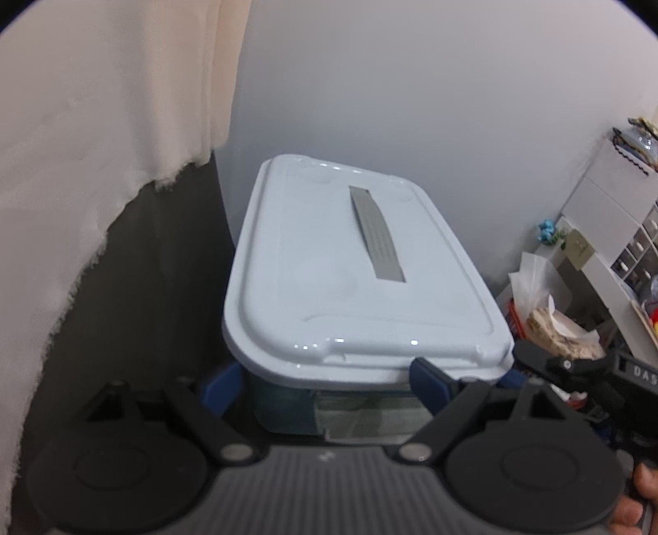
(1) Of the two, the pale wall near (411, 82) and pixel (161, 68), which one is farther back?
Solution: the pale wall near (411, 82)
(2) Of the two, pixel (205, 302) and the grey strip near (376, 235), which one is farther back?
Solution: pixel (205, 302)
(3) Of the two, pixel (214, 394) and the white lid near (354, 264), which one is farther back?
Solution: the white lid near (354, 264)
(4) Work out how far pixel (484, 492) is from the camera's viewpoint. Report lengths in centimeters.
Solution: 4.2 cm
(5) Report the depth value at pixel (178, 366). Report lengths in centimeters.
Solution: 23.3 cm
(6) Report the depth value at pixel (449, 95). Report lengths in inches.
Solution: 13.3 in
